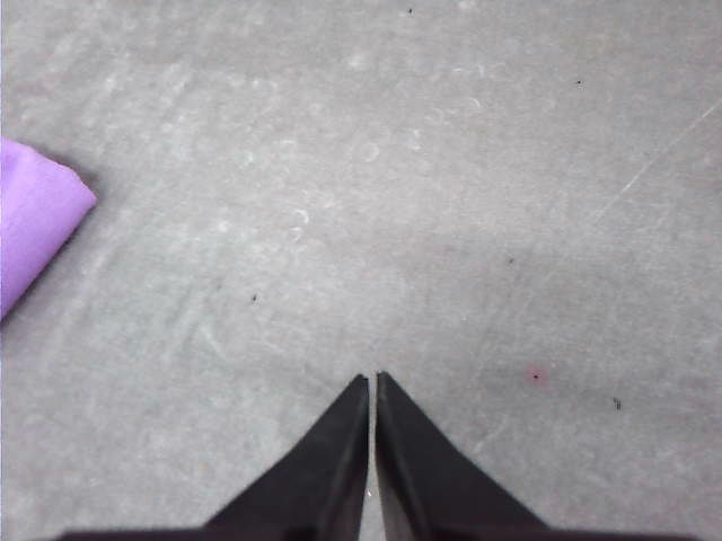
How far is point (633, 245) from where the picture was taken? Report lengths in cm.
27.2cm

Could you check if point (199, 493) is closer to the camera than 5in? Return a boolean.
false

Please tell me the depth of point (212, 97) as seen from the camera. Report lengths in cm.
36.8cm

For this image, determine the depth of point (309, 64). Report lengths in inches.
14.4in

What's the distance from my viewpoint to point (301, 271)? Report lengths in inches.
11.7in

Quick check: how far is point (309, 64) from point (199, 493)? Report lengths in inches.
11.2in

